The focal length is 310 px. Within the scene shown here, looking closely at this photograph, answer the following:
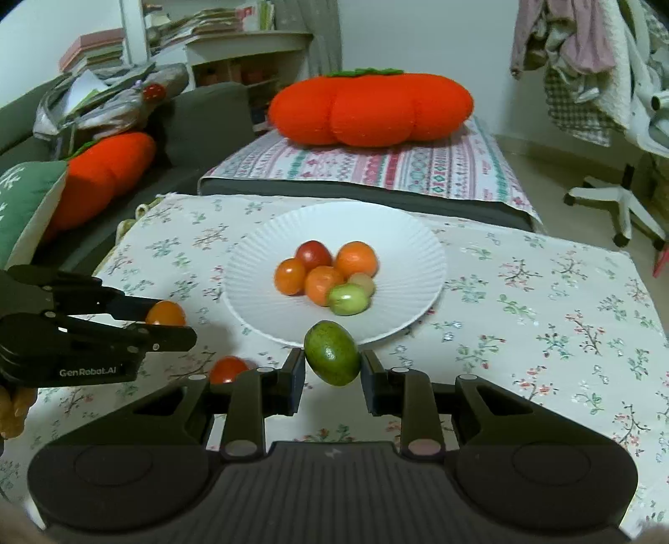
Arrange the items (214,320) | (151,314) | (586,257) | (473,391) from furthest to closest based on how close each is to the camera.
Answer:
(586,257), (214,320), (151,314), (473,391)

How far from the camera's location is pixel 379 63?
1527 mm

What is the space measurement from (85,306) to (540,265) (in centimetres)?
45.7

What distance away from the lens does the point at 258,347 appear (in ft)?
0.878

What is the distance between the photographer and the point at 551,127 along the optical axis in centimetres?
131.0

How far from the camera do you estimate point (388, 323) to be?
0.760 feet

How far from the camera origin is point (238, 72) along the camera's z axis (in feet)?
4.543

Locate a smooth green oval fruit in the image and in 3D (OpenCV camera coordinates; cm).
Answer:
(333,352), at (0.0, 3.0, 13.3)

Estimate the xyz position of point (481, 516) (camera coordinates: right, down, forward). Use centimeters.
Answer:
(2.4, 3.7, 3.5)

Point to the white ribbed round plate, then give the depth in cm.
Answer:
[397, 247], 31.8 cm

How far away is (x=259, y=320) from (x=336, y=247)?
0.138 m

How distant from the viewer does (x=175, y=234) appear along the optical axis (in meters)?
0.416

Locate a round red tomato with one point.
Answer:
(228, 369)

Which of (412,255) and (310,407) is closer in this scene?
(310,407)

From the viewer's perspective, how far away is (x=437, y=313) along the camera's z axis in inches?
11.07

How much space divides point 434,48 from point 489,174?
1.557 metres

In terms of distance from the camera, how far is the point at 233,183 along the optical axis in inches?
18.82

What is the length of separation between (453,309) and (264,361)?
0.181m

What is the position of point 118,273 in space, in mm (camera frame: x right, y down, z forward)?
(-301, -15, 363)

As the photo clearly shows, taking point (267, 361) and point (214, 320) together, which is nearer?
point (267, 361)
